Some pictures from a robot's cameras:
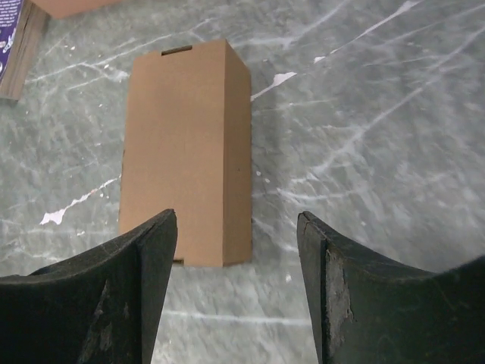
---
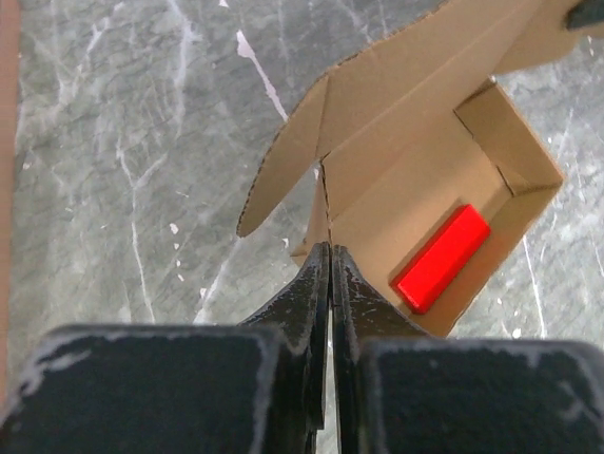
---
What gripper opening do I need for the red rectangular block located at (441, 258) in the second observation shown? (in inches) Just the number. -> 1.2
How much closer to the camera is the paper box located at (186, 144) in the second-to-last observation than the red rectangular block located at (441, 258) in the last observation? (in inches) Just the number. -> 2.3
